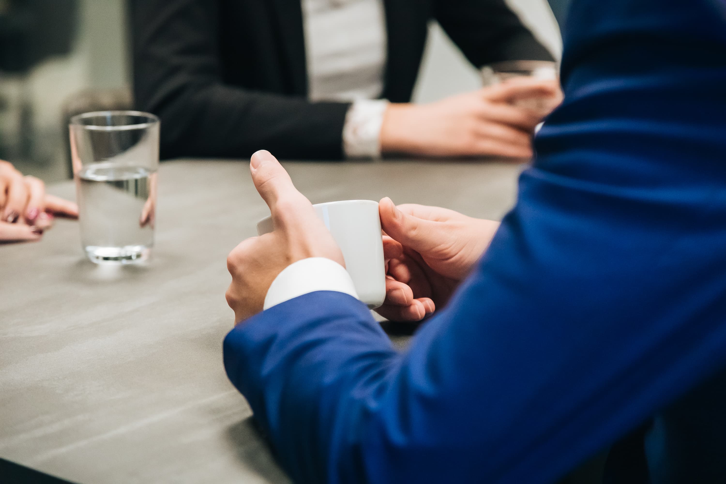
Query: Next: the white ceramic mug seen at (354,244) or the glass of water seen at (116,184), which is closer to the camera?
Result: the white ceramic mug
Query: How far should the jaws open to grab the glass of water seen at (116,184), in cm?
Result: 6.9cm
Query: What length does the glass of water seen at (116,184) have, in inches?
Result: 5.2in
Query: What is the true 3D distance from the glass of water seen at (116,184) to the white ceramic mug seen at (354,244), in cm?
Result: 28.7cm
